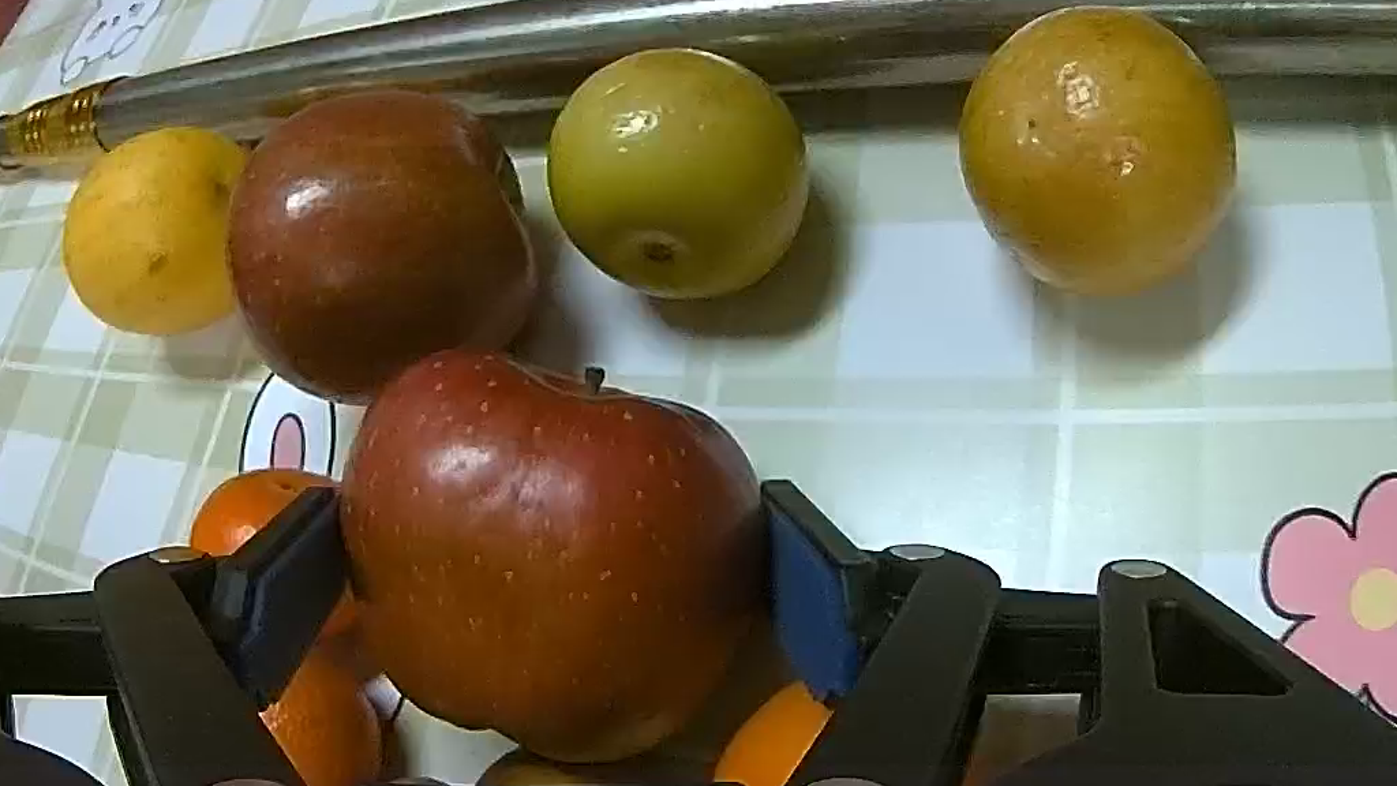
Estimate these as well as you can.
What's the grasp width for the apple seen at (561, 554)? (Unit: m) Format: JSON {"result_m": 0.055}
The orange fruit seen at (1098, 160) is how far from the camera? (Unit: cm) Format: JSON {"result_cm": 13.3}
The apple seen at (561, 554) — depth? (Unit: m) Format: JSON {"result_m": 0.113}
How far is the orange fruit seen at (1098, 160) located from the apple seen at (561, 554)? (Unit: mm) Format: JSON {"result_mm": 94}
